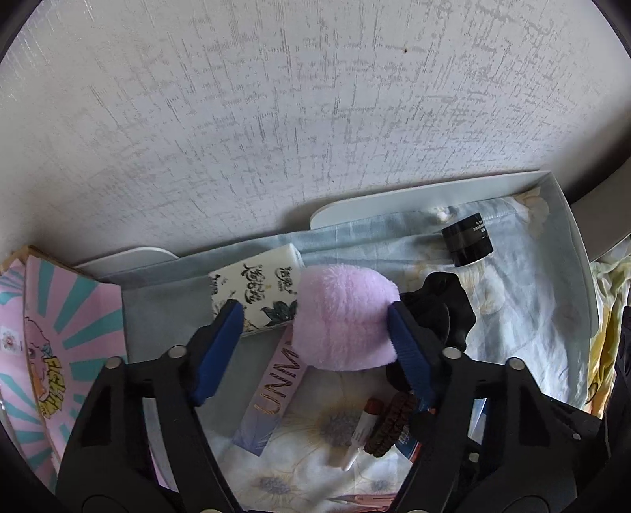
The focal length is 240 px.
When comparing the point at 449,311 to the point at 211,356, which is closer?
the point at 211,356

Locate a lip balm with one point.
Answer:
[363, 426]

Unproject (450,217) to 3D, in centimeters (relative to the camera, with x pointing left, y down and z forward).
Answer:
(-13.4, -3.6, 20.9)

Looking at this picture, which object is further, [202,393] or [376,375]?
[376,375]

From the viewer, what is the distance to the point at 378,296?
0.361ft

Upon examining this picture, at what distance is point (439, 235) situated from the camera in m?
0.200

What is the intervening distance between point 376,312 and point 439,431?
6.6 cm

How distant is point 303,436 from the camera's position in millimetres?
154

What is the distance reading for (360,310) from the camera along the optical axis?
0.349ft

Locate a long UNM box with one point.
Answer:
[272, 399]

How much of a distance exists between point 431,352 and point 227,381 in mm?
159

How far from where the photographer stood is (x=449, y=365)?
66mm

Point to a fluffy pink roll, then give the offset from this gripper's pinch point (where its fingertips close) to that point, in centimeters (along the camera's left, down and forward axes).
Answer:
(343, 320), offset (-1.4, -0.5, -2.5)

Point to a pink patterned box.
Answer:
(59,347)

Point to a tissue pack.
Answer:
[256, 292]

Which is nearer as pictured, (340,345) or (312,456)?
(340,345)

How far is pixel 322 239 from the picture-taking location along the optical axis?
192mm

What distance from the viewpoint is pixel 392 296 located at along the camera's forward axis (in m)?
0.115

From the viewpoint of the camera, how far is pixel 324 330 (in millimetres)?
107

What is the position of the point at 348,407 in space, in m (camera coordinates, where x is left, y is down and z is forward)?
(-0.027, 0.119, 0.161)

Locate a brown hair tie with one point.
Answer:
[391, 422]

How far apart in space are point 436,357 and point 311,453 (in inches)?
6.07

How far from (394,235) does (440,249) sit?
0.045 m
